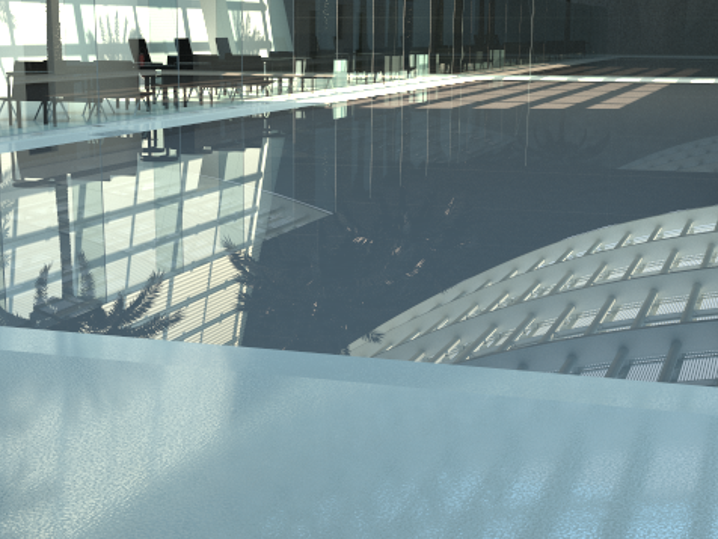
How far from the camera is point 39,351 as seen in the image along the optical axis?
19.1 feet

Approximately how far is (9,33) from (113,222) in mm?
8384

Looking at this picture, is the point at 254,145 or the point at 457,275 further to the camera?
the point at 254,145

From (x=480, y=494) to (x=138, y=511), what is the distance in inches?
40.9

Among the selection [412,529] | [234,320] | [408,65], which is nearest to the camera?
[412,529]

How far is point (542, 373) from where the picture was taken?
562 centimetres

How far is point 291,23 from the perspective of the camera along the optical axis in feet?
90.3

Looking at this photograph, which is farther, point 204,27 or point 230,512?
point 204,27

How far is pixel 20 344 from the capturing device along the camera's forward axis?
596 centimetres

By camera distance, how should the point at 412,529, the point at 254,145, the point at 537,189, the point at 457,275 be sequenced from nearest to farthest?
the point at 412,529 → the point at 457,275 → the point at 537,189 → the point at 254,145

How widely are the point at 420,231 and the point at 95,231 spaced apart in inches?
92.6

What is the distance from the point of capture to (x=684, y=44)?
132 ft

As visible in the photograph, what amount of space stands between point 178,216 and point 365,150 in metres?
6.21

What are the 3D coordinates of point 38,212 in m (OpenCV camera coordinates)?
(-2.57, -0.45, 10.55)

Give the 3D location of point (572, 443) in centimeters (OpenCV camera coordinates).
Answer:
(73, 60, 452)

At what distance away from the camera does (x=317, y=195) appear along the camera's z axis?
1177 cm

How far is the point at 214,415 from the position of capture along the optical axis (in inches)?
189

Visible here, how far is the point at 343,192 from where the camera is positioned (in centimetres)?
1200

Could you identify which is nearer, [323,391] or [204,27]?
[323,391]

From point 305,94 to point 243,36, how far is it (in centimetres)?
366

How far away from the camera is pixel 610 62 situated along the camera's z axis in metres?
41.0

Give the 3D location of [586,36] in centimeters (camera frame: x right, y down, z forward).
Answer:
(687, -698, 4110)

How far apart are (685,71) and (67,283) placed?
3523 cm
